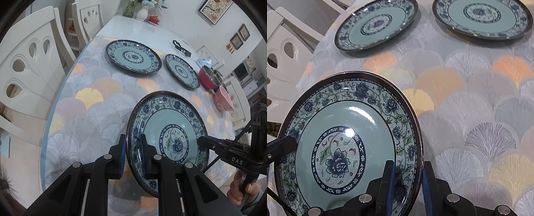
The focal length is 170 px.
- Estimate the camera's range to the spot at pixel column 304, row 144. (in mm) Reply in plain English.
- Around 165 millimetres.
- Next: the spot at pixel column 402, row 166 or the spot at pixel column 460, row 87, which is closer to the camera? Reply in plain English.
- That would be the spot at pixel column 402, row 166.
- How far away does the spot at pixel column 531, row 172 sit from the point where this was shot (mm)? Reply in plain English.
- The camera is 122 millimetres from the spot at pixel column 531, row 172.
